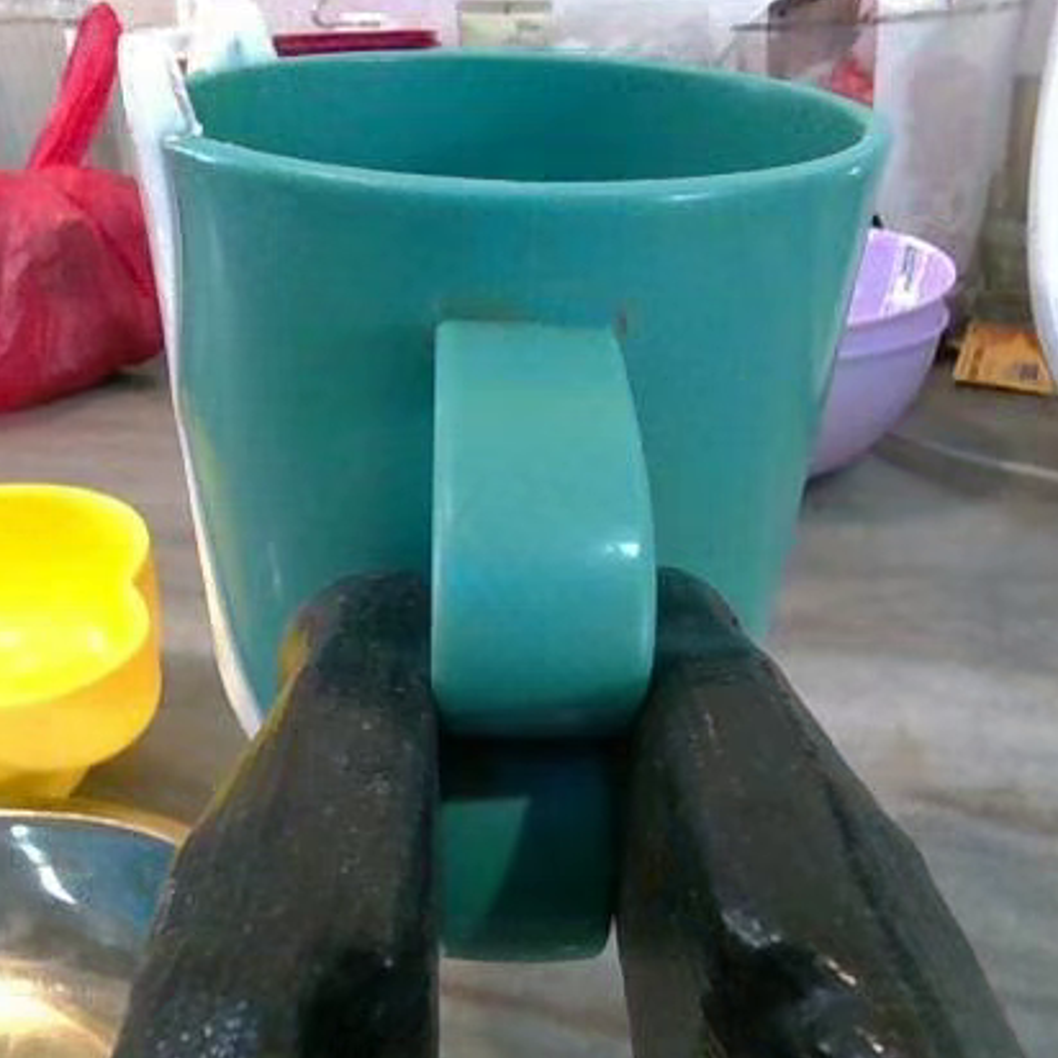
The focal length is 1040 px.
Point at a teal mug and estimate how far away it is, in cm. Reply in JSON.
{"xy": [514, 327], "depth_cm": 9.0}
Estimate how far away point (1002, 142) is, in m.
0.48
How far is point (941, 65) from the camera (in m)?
0.47
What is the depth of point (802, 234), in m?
0.10
